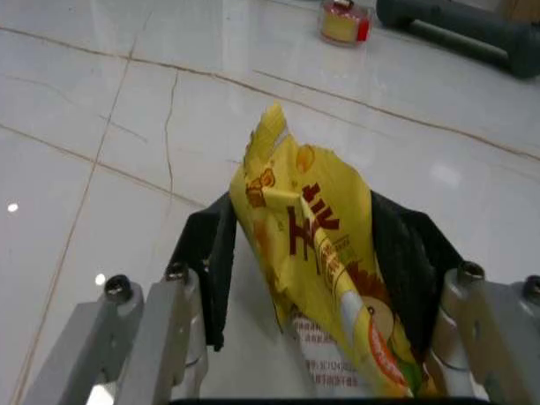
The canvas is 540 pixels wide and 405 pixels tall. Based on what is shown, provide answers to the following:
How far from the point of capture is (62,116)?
0.531 ft

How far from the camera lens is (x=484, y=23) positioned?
1.026ft

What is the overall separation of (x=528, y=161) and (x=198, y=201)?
0.21m

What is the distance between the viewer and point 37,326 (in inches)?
3.47

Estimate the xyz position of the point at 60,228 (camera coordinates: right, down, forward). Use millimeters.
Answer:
(-83, 8, 112)

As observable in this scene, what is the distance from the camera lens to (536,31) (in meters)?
0.29

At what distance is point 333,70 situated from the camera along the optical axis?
25.1 centimetres

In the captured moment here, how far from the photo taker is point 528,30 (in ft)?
0.95

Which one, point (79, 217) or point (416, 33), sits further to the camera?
point (416, 33)

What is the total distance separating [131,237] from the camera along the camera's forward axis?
4.51 inches

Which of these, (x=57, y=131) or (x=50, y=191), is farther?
(x=57, y=131)

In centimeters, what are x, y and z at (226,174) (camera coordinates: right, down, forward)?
(-2.2, -1.1, 14.4)

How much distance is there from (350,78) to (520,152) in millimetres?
126

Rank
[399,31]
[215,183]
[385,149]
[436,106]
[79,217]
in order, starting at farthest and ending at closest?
[399,31] → [436,106] → [385,149] → [215,183] → [79,217]

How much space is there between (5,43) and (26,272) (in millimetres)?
197

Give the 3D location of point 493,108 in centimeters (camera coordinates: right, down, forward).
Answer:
(18.7, -5.9, 23.6)

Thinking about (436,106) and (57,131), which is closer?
(57,131)

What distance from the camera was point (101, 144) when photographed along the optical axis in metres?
0.15

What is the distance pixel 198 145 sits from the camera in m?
0.16

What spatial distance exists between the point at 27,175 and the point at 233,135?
0.10 meters

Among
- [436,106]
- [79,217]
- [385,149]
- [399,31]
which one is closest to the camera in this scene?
[79,217]

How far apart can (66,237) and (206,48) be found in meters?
0.18

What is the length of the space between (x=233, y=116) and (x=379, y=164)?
92 millimetres
